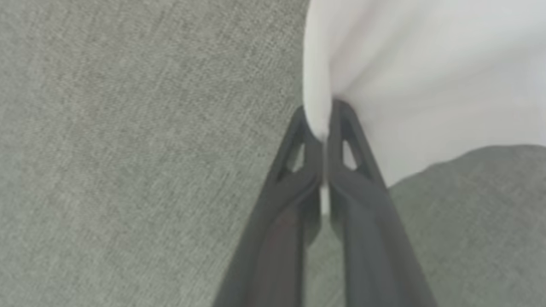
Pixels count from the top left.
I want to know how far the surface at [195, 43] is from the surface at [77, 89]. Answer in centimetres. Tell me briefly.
Measured point to point, the surface at [195, 43] and the surface at [77, 89] are 5.0 cm apart.
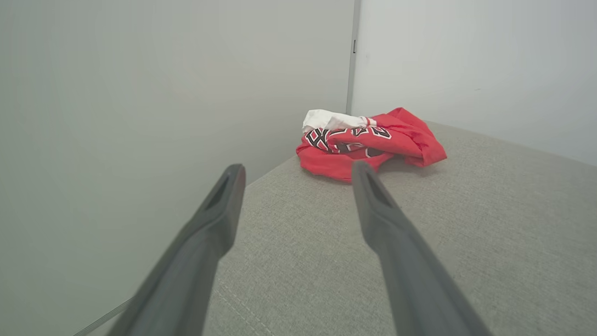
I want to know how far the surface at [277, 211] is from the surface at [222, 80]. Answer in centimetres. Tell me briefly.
Measured point to point, the surface at [277, 211] and the surface at [222, 80] are 28.8 cm apart.
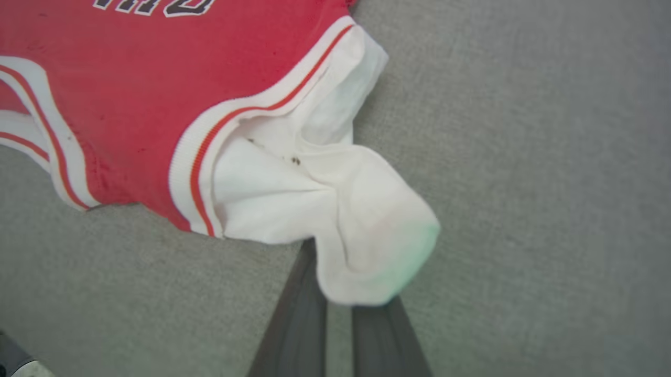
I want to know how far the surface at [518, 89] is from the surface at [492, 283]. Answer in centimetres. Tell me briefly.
Measured point to point, the surface at [518, 89] and the surface at [492, 283] are 11.5 cm apart.
